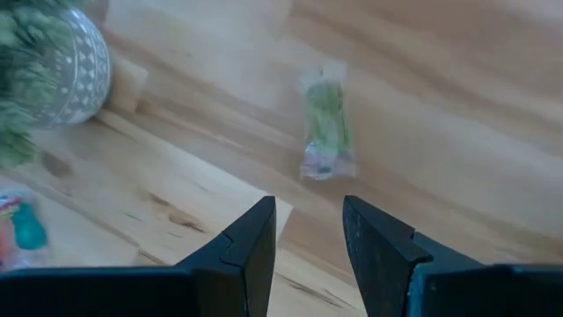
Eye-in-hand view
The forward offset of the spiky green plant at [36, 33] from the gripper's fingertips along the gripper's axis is 56 mm.
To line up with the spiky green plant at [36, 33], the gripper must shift left.
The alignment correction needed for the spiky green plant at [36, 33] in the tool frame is 135 mm to the left and 64 mm up.
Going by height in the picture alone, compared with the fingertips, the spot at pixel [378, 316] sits lower.
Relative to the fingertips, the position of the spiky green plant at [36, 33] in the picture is higher.
